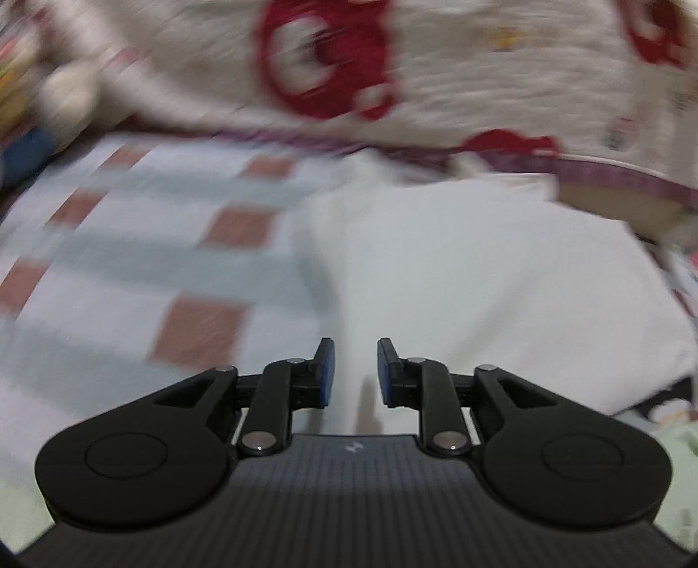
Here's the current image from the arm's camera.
From the look of it, the spot at pixel (158,49) is 0.369 m from the camera.
Seen from the camera, the spot at pixel (154,108) lies at a depth of 0.419 m.
In camera coordinates, the spot at pixel (175,301) has a depth of 0.251 m.
From where the picture was taken, the spot at pixel (225,49) is about 0.382 m away.
The Euclidean distance from the spot at pixel (175,301) to the spot at pixel (244,251) measures 0.085 m.
Between the spot at pixel (218,54) and the spot at pixel (298,370), the one that comes first in depth is the spot at pixel (298,370).
The distance between the camera and the spot at pixel (244,251) comes out to 0.305 m.
